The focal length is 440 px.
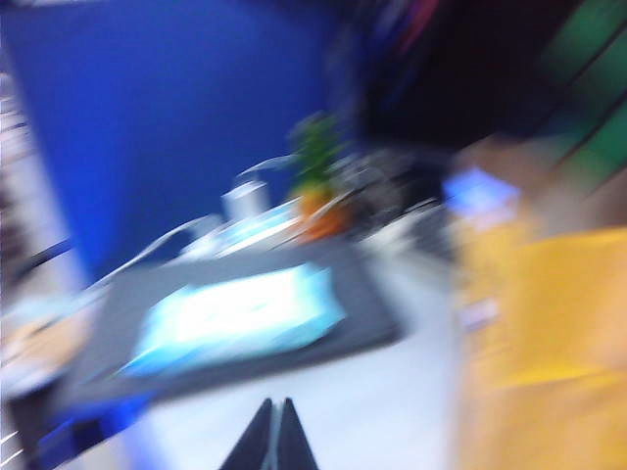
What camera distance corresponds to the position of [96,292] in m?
0.78

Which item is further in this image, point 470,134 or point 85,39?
point 85,39

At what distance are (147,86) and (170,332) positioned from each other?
0.43 m

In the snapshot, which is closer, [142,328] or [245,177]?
[142,328]

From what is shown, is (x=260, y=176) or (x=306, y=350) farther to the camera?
(x=260, y=176)

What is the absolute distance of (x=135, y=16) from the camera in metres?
0.70

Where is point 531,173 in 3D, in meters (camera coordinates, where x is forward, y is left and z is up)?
(0.268, -0.127, 0.036)

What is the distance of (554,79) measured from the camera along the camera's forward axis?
1.520 feet

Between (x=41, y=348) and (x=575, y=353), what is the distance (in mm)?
1201

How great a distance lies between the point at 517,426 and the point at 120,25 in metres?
0.74

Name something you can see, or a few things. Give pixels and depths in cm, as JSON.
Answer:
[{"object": "yellow paper bag", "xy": [549, 333], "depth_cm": 20.4}]

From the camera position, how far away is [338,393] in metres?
0.50

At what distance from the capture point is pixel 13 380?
3.365 feet

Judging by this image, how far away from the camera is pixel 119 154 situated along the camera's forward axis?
744 mm

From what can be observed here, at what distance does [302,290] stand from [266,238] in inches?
10.31

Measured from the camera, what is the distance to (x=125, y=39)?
2.293 ft

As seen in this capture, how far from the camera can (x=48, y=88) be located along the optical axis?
0.67 metres

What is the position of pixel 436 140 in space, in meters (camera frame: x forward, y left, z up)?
(0.613, -0.161, 0.128)
